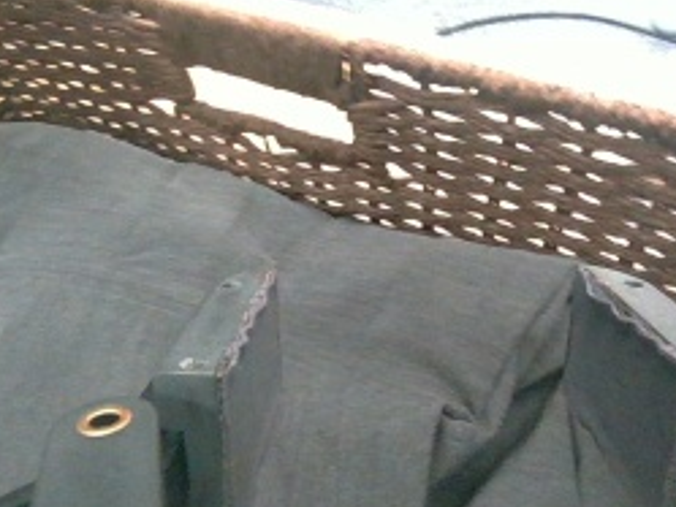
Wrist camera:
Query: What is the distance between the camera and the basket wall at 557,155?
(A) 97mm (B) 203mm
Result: (B)
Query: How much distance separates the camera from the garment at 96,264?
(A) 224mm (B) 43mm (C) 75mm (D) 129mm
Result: (A)
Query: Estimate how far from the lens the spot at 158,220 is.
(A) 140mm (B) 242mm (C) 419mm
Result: (B)
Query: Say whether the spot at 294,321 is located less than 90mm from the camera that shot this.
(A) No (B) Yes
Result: (A)
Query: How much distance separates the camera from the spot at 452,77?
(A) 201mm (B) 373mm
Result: (A)
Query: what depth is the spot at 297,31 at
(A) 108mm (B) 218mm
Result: (B)
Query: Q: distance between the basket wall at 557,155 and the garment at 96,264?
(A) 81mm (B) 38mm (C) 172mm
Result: (C)
